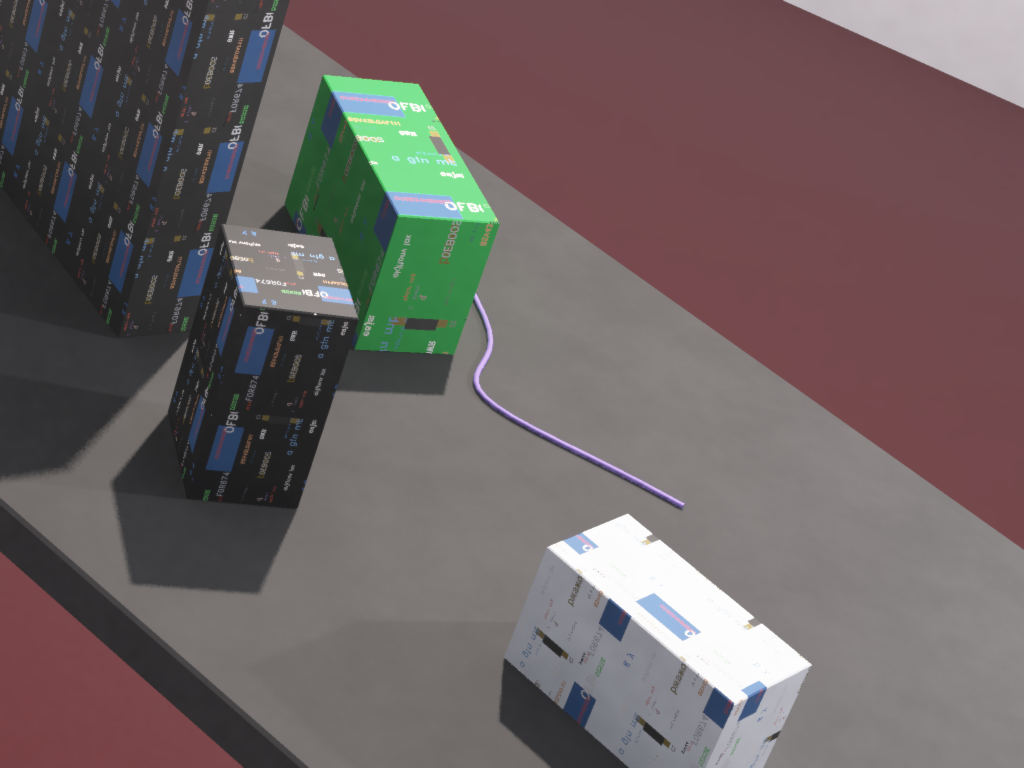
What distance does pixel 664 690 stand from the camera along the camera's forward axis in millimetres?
1342

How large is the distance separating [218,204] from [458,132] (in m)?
2.366

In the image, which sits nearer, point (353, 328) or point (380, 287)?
point (353, 328)

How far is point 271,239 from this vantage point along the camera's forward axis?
1.437m

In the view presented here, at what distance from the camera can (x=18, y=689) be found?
104.01 inches

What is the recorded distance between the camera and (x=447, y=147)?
1.648 metres

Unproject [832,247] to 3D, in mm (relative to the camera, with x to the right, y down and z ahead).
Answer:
(470, -200, 3935)

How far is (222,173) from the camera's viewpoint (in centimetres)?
151.4

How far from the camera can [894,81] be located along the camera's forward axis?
14.746ft

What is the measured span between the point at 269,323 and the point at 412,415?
0.206 meters

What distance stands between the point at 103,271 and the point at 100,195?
0.044 m

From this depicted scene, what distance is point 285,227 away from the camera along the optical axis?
5.599ft

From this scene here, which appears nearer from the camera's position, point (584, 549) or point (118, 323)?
point (584, 549)

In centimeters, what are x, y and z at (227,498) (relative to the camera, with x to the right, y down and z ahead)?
(-15.4, 6.2, 145.0)

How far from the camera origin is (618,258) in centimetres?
371.5

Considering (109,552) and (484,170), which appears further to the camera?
(484,170)

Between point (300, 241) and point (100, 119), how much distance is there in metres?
0.170
